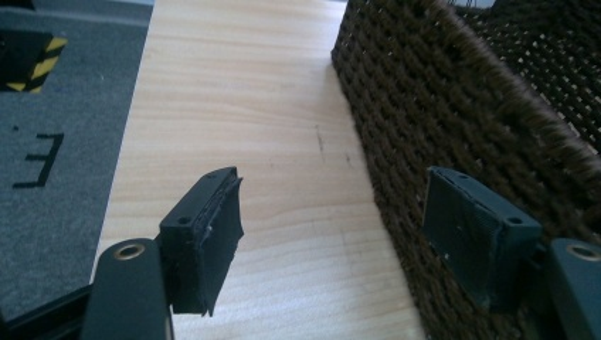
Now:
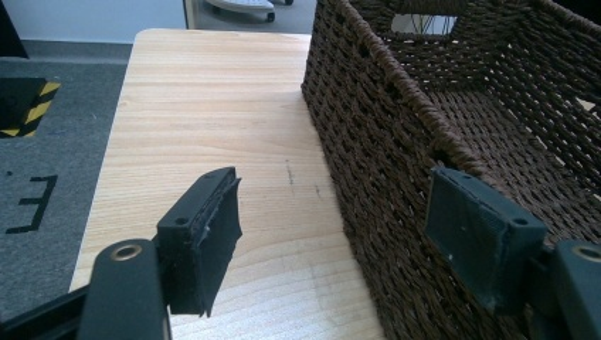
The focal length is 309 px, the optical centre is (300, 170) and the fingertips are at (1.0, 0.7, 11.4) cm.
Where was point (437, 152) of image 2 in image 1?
[507, 116]
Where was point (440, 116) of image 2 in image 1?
[514, 78]
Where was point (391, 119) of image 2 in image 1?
[448, 83]
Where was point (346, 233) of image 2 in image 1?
[378, 203]
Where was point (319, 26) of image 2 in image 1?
out of view
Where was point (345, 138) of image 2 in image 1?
[384, 105]
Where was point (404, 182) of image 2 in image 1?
[459, 149]
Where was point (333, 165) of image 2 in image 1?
[367, 133]
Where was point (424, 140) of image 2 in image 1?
[490, 105]
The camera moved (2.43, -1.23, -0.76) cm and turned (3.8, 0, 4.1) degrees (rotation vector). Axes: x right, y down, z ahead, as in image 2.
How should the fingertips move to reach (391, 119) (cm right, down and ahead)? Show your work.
In image 1: (448, 83)
Lens distortion: small
Corrected for the turn = (448, 83) rotated by (-3.8, 0, -4.1) degrees = (440, 95)
Disparity in x = 440 - 391 = 49 px
Pixels from centre = 440 - 300 = 140 px
Depth = (focal length * move right - pixels from centre * move ahead) / disparity = (309 * 2.43 - 140 * (-0.76)) / 49 = (750.87 - (-106.4)) / 49 = 857.27 / 49 = 17.5 cm
Right of the camera = (x - centre x) * depth / focal length = (391 - 300) * 17.5 / 309 = 5.2 cm
Down from the camera = (y - centre y) * depth / focal length = (119 - 170) * 17.5 / 309 = -2.9 cm
Offset = (right, down, depth) - fingertips = (5.2, -2.9, 17.5) - (1.0, 0.7, 11.4) = (4.2, -3.6, 6.1) cm
Would the fingertips close on that exact spot? no
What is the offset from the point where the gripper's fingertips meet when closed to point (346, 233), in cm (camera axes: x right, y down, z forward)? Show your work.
In image 1: (378, 203)
Lens distortion: small
Corrected for the turn = (378, 203) rotated by (-3.8, 0, -4.1) degrees = (382, 218)
Disparity in x = 382 - 346 = 36 px
Pixels from centre = 382 - 300 = 82 px
Depth = (focal length * move right - pixels from centre * move ahead) / disparity = (309 * 2.43 - 82 * (-0.76)) / 36 = (750.87 - (-62.32)) / 36 = 813.19 / 36 = 22.6 cm
Right of the camera = (x - centre x) * depth / focal length = (346 - 300) * 22.6 / 309 = 3.4 cm
Down from the camera = (y - centre y) * depth / focal length = (233 - 170) * 22.6 / 309 = 4.6 cm
Offset = (right, down, depth) - fingertips = (3.4, 4.6, 22.6) - (1.0, 0.7, 11.4) = (2.4, 3.9, 11.2) cm
Would the fingertips close on that exact spot? no
